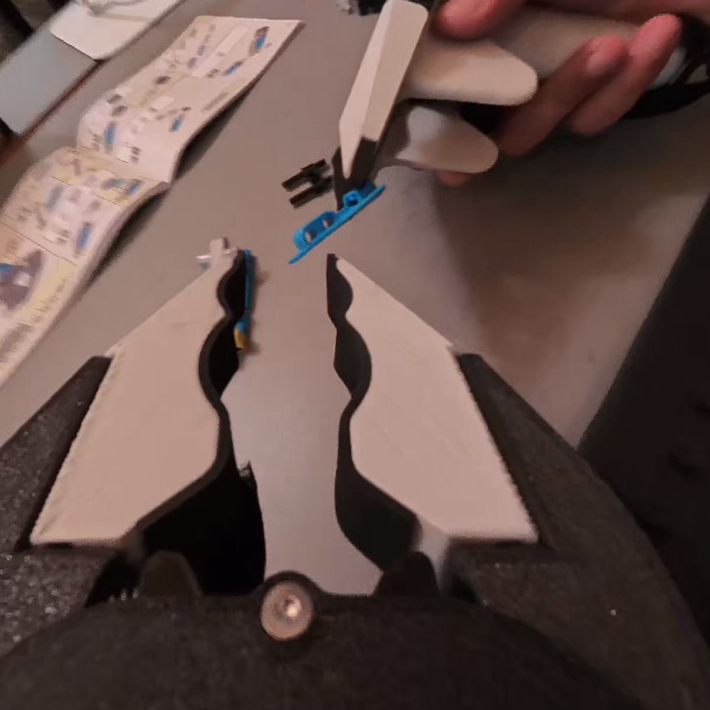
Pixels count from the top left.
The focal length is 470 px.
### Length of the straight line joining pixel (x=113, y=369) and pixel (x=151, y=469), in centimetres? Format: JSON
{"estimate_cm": 2.6}

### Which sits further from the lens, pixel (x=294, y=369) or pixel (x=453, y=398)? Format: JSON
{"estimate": "pixel (x=294, y=369)"}

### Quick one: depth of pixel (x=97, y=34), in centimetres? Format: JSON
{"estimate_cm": 43.8}

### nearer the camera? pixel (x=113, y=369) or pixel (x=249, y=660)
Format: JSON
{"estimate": "pixel (x=249, y=660)"}

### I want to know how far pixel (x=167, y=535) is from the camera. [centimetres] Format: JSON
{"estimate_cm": 6.6}

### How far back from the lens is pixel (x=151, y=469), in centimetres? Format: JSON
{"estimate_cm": 7.0}

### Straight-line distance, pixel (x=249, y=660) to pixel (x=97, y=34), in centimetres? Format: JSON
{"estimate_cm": 60.1}

